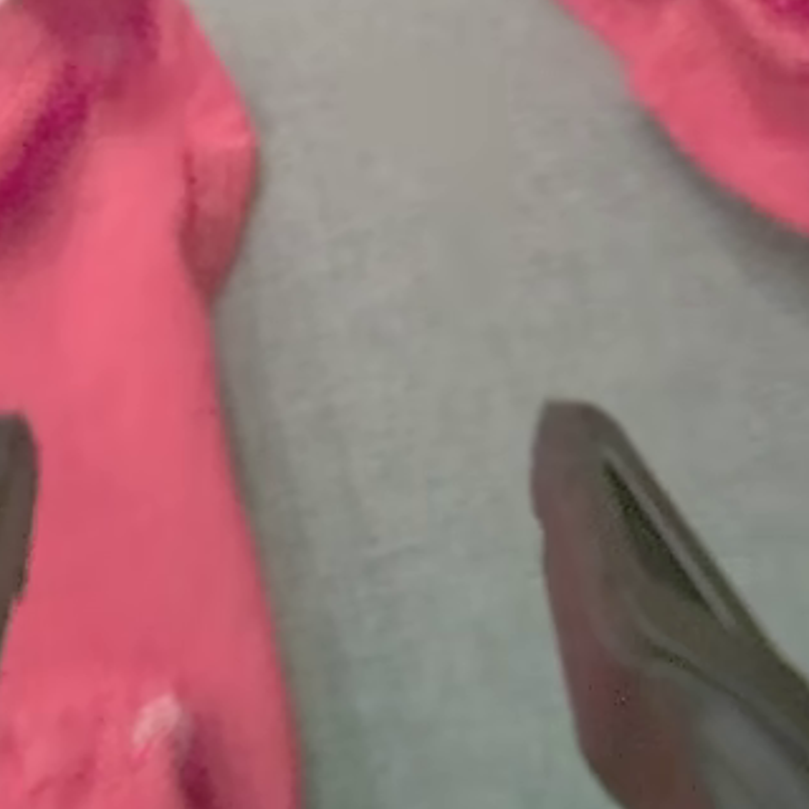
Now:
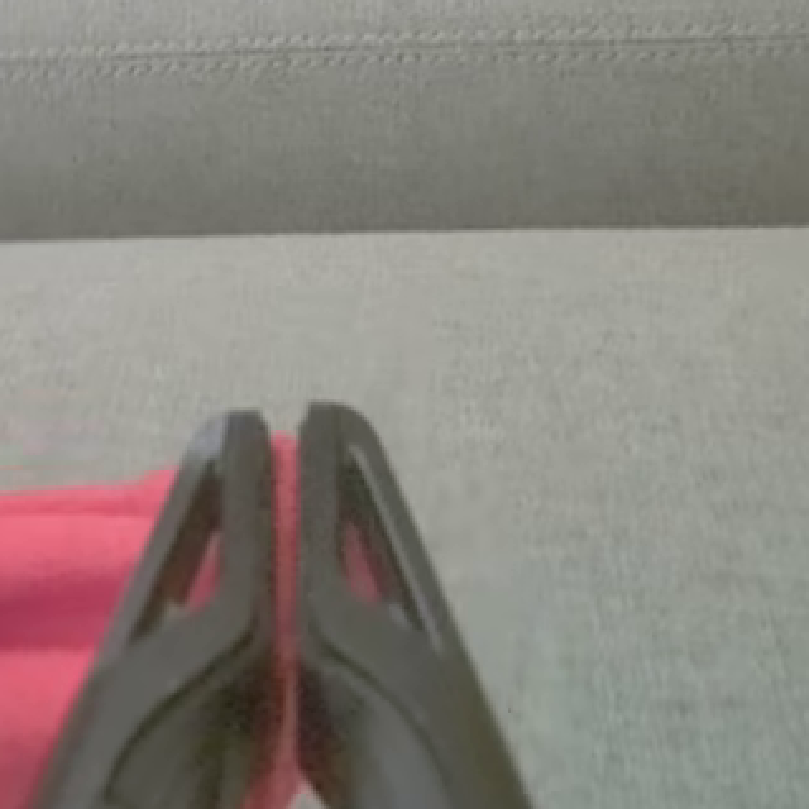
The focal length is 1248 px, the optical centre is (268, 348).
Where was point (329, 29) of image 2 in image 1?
out of view
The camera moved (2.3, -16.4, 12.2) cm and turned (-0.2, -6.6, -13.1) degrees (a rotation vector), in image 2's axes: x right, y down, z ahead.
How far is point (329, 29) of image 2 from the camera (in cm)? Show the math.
In image 1: out of view, so can't triangulate
Depth ≈ 44.9 cm
